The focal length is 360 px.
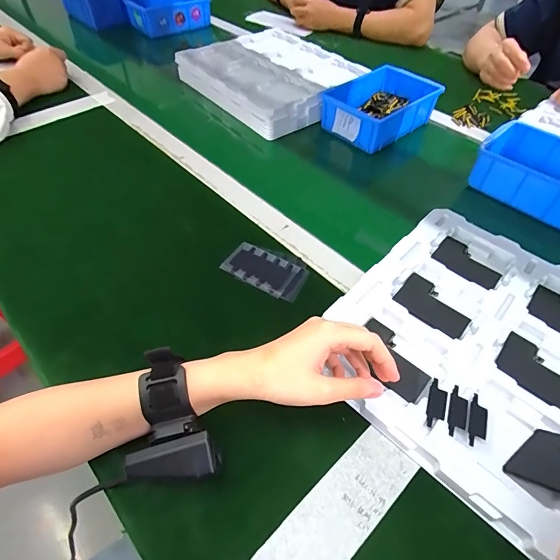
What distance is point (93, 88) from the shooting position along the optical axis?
79.1 centimetres

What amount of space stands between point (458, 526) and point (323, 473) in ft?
0.36

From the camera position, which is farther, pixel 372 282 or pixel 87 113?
pixel 87 113

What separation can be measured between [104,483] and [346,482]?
19.4cm

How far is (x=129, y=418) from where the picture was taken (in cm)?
27.7

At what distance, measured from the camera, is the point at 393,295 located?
0.41 meters

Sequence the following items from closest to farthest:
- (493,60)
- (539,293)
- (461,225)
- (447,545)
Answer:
1. (447,545)
2. (539,293)
3. (461,225)
4. (493,60)

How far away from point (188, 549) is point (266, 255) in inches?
11.71

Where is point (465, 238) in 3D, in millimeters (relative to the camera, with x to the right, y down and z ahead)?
(244, -54, 477)

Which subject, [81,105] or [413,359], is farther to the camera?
[81,105]

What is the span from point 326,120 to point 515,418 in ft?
1.75

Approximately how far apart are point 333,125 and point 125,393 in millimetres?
548

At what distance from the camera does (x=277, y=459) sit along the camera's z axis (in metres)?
0.30

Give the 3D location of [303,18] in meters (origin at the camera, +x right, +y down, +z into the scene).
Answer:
(0.067, -0.734, 1.021)

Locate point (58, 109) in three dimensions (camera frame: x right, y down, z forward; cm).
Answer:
(-43.6, -33.5, 71.5)

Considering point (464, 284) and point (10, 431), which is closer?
point (10, 431)

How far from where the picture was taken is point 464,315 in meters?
0.40

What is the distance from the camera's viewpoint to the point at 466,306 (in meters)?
0.41

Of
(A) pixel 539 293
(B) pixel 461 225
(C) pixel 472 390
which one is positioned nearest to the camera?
(C) pixel 472 390

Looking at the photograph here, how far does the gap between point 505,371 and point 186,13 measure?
113.2 centimetres

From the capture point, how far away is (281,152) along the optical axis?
2.175 feet

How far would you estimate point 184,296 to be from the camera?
16.65 inches

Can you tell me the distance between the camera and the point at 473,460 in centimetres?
30.0
